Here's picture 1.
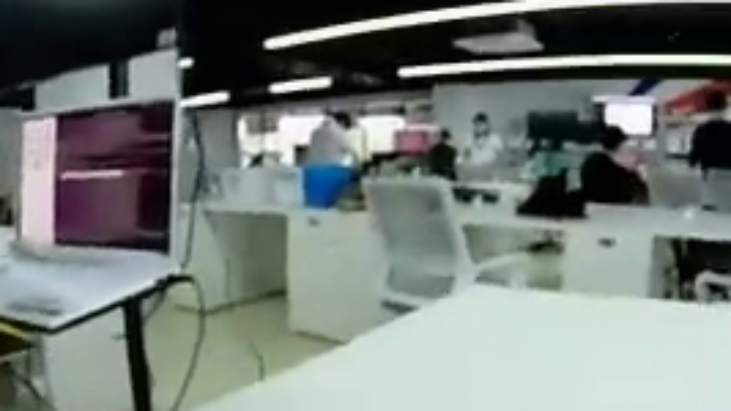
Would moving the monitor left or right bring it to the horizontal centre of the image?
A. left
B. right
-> B.
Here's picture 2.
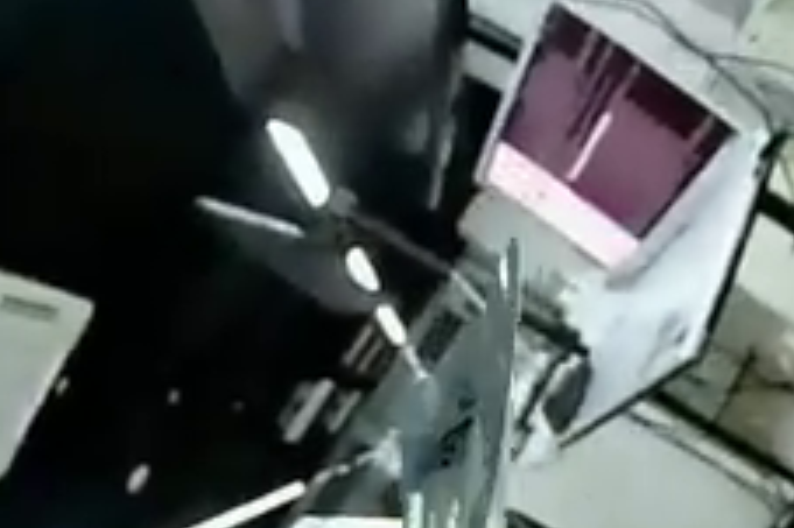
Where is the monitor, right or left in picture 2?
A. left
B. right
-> B.
